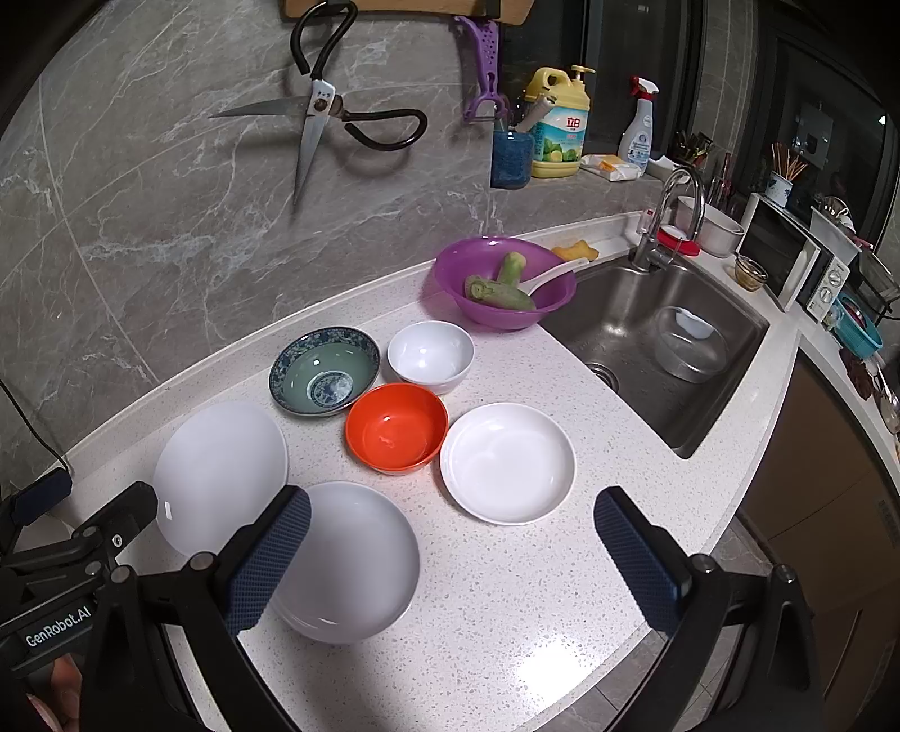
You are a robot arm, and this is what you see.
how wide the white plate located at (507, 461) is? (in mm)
about 151 millimetres
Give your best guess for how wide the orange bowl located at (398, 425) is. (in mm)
about 115 millimetres
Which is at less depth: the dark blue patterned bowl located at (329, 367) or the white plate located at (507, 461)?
the white plate
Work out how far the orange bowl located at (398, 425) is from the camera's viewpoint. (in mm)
about 413 millimetres
